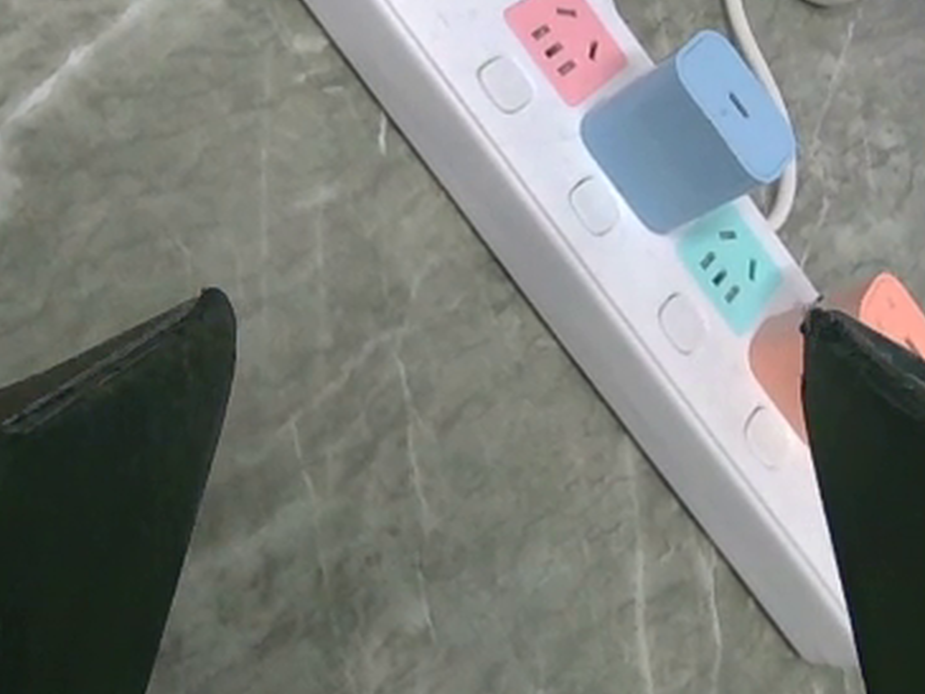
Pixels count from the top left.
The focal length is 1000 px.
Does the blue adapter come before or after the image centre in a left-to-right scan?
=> After.
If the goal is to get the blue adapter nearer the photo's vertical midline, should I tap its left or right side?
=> Right.
